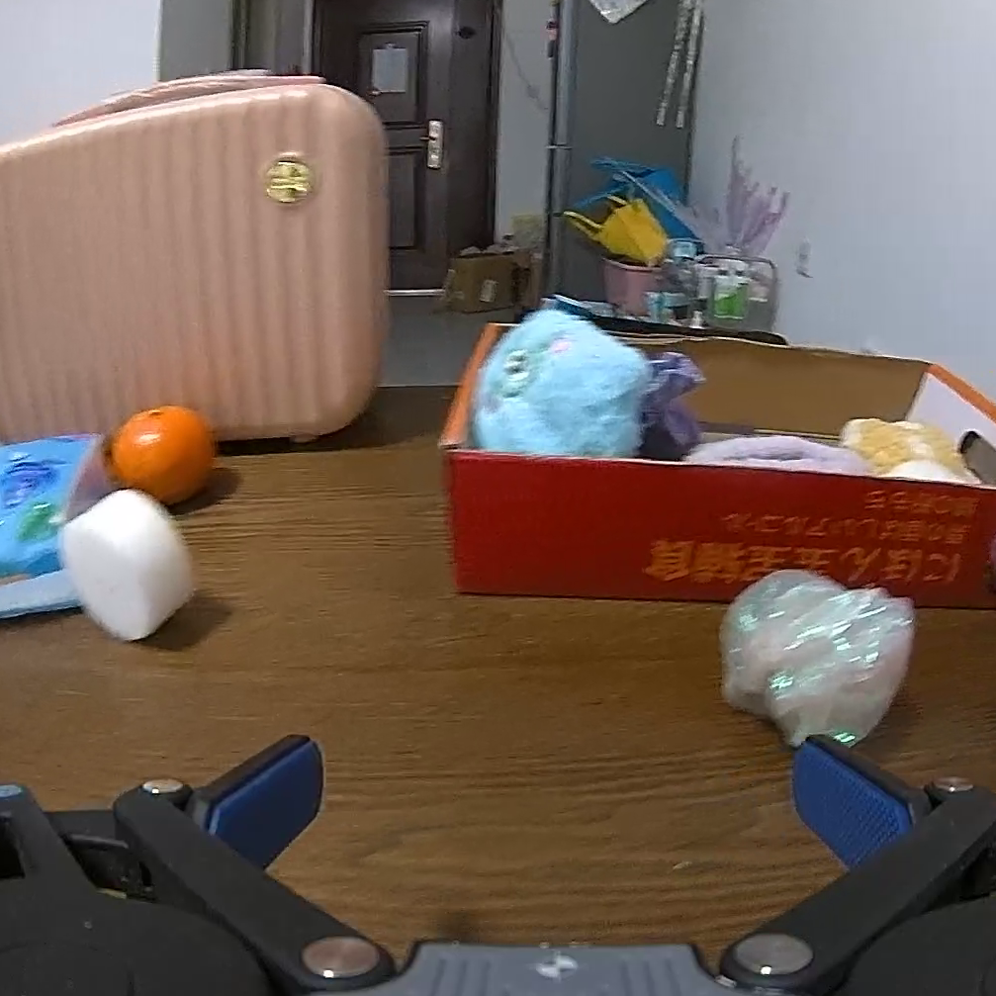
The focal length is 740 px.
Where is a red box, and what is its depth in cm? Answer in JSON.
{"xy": [539, 525], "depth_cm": 31.0}
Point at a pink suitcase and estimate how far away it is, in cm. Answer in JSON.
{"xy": [187, 243], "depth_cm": 37.6}
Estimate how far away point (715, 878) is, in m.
0.208
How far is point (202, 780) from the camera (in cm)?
22.7
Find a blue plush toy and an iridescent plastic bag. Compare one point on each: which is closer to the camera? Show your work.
Blue plush toy: at (561, 387), depth: about 30.8 cm
Iridescent plastic bag: at (813, 655), depth: about 22.7 cm
Comparison: 22.7 < 30.8
Closer: iridescent plastic bag
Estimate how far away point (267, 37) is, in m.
2.936
